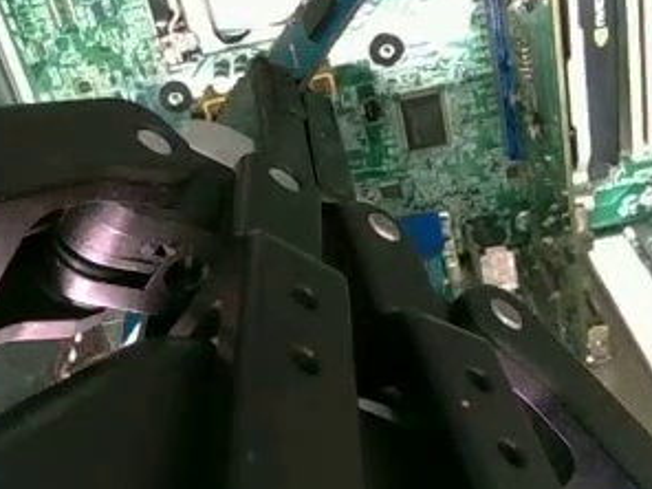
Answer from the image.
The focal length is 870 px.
**Question:** Guess how far the point at (135, 25) is from the lens. [cm] Return JSON.
**Answer:** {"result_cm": 28.7}

**Question:** Guess how far the point at (100, 236) is from the lens. [cm] Return JSON.
**Answer:** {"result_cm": 10.8}

**Question:** Guess how far the point at (430, 98) is from the lens. [cm] Return JSON.
**Answer:** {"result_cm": 30.7}

